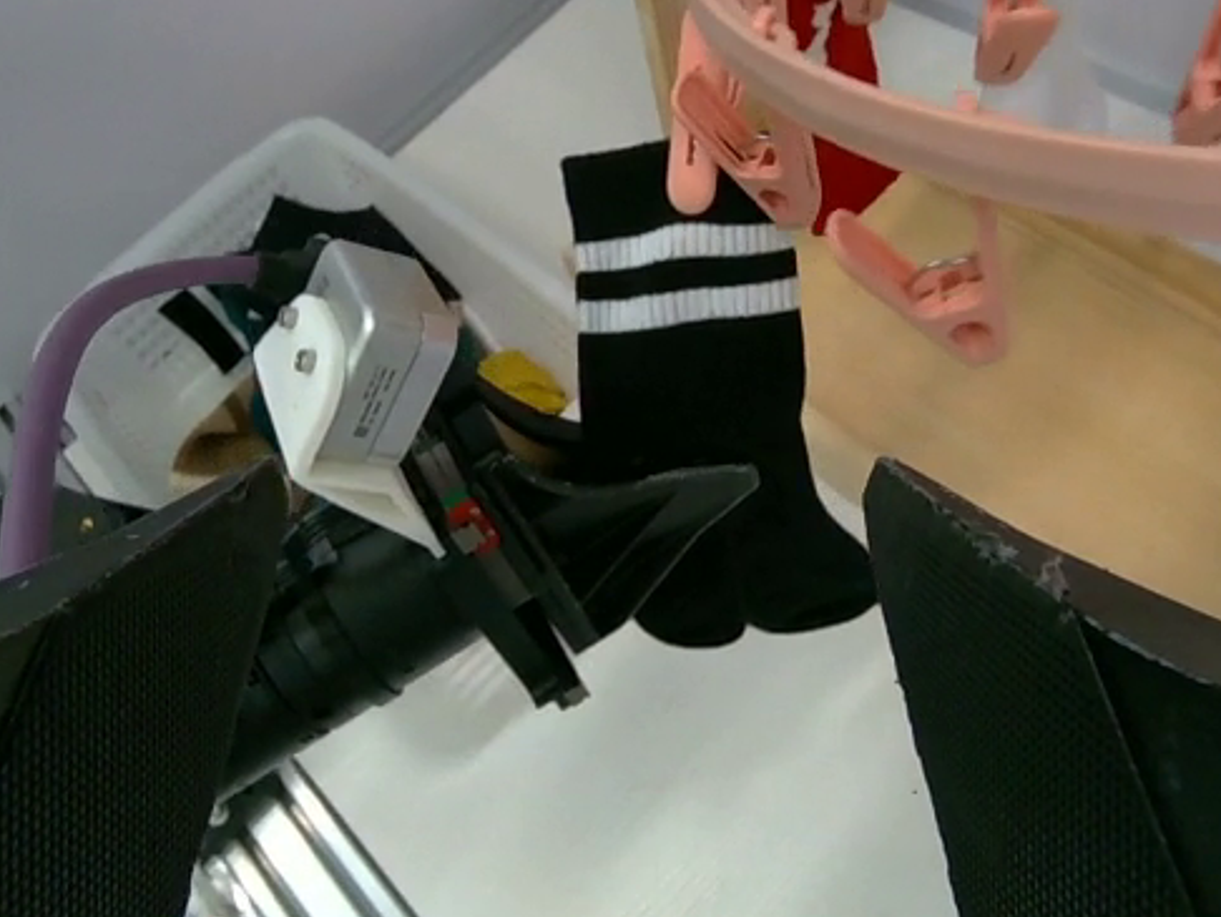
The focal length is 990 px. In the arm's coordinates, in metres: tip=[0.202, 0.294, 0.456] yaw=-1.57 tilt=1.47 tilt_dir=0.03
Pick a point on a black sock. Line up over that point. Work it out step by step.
Black sock: pixel (692, 375)
Where the gripper would land: (751, 845)
Gap right in the picture ≈ 0.008 m (as if seen from straight overhead; perspective puts the point's pixel left of the landing spot)
Gap up in the picture ≈ 0.096 m
Picture right, in the arm's axes = (cos(yaw), sin(yaw)) = (cos(-1.57), sin(-1.57)) = (0.001, -1.000)
Picture up, in the arm's axes = (-sin(yaw), cos(yaw)) = (1.000, 0.001)
Move = gap right × picture right + gap up × picture up = 0.008 × (0.001, -1.000) + 0.096 × (1.000, 0.001) = (0.096, -0.008) m
Target = tip + move = (0.202, 0.294) + (0.096, -0.008) = (0.298, 0.286) m
Length of the move = √(0.096² + (-0.008)²) = 0.096 m
Lined up already (within 0.02 m)? 0.096 ≥ 0.02, so no
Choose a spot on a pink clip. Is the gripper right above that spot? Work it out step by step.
Pink clip: pixel (1016, 23)
Where the gripper would land: (751, 845)
Gap right in the picture ≈ 0.102 m
Gap up in the picture ≈ 0.137 m
Picture right, in the arm's axes = (cos(yaw), sin(yaw)) = (cos(-1.57), sin(-1.57)) = (0.001, -1.000)
Picture up, in the arm's axes = (-sin(yaw), cos(yaw)) = (1.000, 0.001)
Move = gap right × picture right + gap up × picture up = 0.102 × (0.001, -1.000) + 0.137 × (1.000, 0.001) = (0.137, -0.102) m
Target = tip + move = (0.202, 0.294) + (0.137, -0.102) = (0.339, 0.192) m
Length of the move = √(0.137² + (-0.102)²) = 0.171 m
Lined up (within 0.02 m)? 0.171 ≥ 0.02, so no
